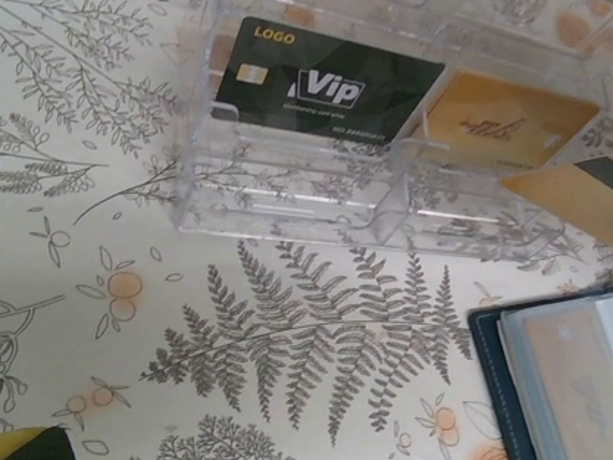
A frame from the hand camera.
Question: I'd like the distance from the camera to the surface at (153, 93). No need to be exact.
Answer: roughly 27 centimeters

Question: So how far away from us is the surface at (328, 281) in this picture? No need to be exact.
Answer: roughly 27 centimeters

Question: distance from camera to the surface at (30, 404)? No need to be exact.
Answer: roughly 20 centimeters

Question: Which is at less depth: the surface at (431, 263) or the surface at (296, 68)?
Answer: the surface at (296, 68)

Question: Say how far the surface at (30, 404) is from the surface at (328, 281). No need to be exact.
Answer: roughly 13 centimeters

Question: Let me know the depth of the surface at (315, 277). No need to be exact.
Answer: roughly 27 centimeters

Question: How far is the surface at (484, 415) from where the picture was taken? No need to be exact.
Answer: roughly 27 centimeters

